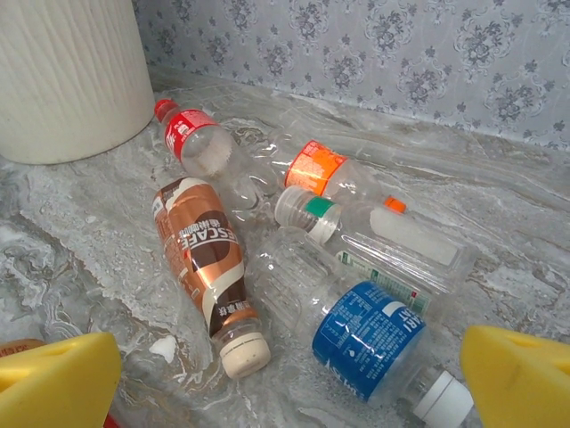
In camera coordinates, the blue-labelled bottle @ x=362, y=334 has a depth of 20.1 centimetres.
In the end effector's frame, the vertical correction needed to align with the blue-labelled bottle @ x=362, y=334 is 7.7 centimetres down.
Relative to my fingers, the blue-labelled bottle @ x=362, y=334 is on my right.
